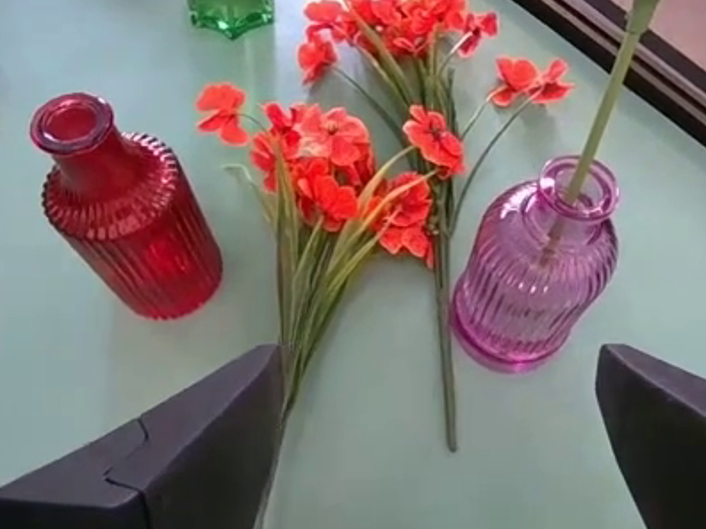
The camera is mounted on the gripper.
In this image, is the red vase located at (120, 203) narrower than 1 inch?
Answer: No.
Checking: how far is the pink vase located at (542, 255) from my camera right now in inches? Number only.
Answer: 9.3
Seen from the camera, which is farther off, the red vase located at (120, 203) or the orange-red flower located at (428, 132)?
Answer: orange-red flower
